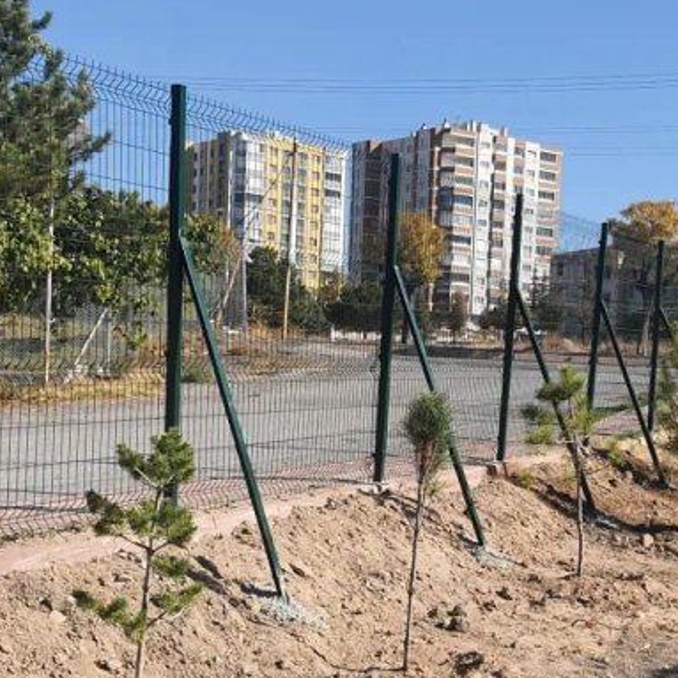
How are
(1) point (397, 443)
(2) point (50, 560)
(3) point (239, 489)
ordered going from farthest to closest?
(1) point (397, 443) → (3) point (239, 489) → (2) point (50, 560)

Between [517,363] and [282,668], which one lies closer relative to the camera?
[282,668]

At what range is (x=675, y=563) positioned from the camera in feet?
34.6

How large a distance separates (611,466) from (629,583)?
355 centimetres

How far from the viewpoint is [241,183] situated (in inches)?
362

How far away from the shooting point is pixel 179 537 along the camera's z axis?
523 centimetres

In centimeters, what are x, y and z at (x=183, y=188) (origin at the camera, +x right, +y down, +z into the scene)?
(-78, -75, 776)

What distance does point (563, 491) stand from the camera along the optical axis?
11.8 m

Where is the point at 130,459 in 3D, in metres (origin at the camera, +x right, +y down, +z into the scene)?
(-0.74, 0.43, 5.34)

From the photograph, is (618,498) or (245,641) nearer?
(245,641)

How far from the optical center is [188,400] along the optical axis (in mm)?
9055

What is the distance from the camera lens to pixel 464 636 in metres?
7.94

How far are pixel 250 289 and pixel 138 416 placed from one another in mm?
1374

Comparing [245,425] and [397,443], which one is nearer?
[245,425]

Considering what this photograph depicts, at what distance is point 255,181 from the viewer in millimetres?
9257

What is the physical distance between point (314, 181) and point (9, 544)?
4.01 metres

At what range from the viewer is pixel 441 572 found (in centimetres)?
894

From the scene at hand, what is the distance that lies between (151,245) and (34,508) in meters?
1.53

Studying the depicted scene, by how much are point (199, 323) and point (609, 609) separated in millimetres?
2991

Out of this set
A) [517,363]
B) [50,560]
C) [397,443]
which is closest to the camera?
[50,560]

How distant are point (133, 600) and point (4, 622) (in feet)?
2.58

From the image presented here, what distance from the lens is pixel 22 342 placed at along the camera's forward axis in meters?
8.15

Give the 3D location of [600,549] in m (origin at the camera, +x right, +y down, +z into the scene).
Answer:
(1.93, 1.55, 10.79)
